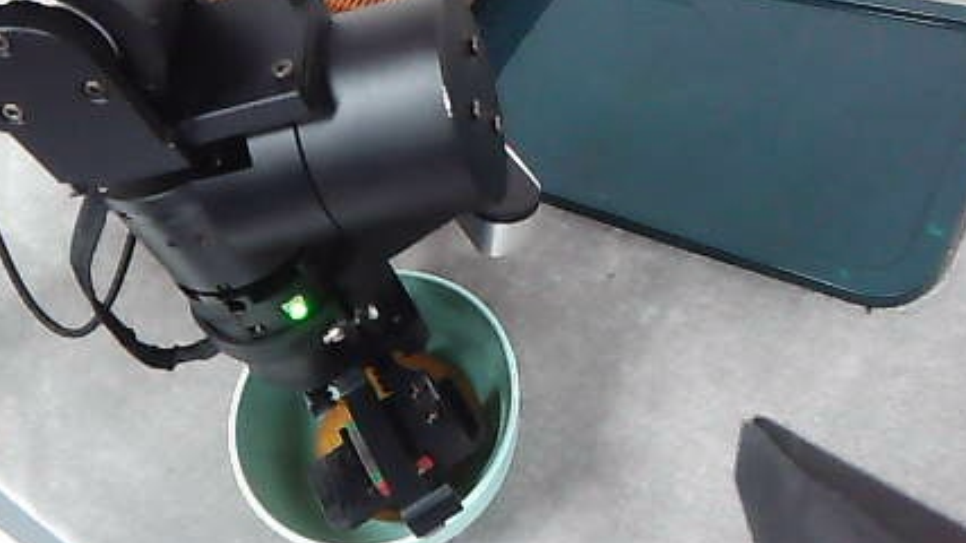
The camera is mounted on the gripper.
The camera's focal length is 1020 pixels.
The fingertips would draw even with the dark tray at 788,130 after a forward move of 34.5 cm.
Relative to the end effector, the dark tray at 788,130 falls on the right.
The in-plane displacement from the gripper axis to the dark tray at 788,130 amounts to 19.5 cm to the right and 6.4 cm down.
